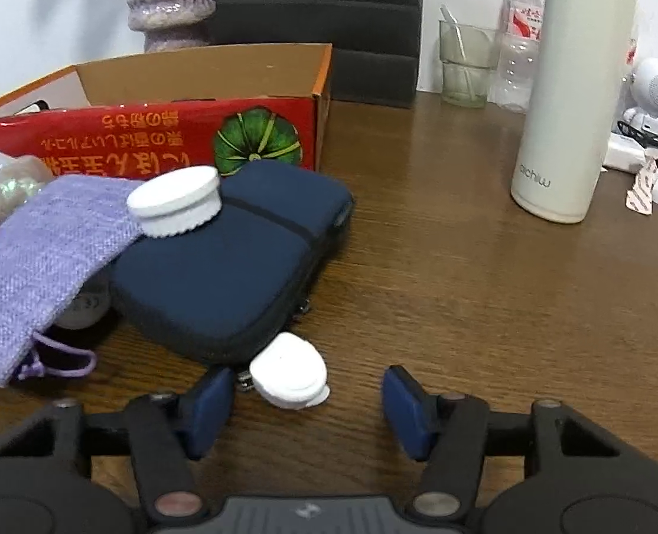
Given the navy zip case at (231, 271) and the point at (110, 27), the farther one from the lens is the point at (110, 27).
From where the picture was taken, the white ribbed lid at (175, 200) is about 17.4 centimeters away.
From where the picture was taken, the tall flask at (574, 71) is about 22.4 centimeters away.
The camera is separated from the small white case at (290, 377) by 15.9 centimeters.
Along the camera's viewing axis, the point at (207, 288) is 16.3 centimeters out.
Along the camera's viewing axis, the point at (544, 316) is 20.7 centimeters out.
